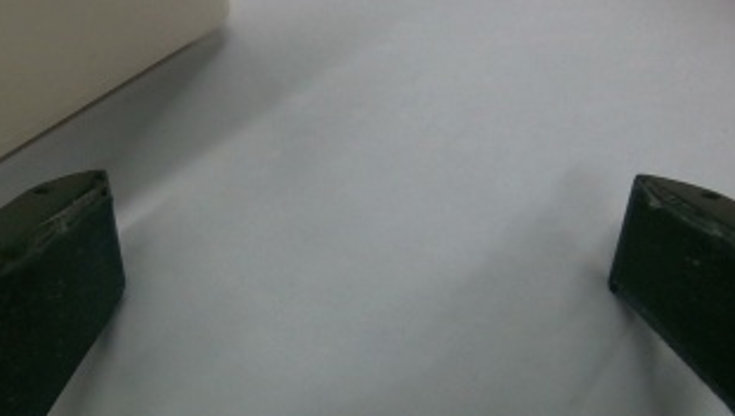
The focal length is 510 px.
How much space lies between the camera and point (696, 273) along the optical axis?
7.3 centimetres

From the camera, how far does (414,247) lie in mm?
96

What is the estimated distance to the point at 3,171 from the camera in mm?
91

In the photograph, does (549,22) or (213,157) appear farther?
(549,22)

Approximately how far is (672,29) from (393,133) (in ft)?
0.255

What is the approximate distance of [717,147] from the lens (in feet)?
0.382

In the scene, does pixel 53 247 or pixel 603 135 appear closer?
pixel 53 247

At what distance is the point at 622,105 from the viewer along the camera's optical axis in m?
0.119

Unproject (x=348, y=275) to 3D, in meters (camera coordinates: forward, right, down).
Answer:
(0.091, -0.004, 0.012)

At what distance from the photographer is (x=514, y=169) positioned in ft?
0.356

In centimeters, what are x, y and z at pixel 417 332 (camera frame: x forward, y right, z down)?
(9.3, 0.9, 2.2)

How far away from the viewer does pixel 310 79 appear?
0.371ft

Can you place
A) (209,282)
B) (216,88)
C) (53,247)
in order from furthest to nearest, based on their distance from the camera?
(216,88) > (209,282) > (53,247)

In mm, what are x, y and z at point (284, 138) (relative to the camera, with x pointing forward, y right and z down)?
(107, -17, -15)

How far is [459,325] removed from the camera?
0.094m

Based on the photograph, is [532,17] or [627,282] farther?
[532,17]

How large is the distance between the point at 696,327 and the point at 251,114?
3.40 inches

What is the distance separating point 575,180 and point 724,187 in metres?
0.029

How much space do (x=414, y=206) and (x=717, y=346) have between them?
5.0cm

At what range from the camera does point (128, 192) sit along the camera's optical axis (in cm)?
9.1

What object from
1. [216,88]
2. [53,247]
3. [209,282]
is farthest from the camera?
[216,88]

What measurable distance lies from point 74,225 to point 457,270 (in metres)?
0.065
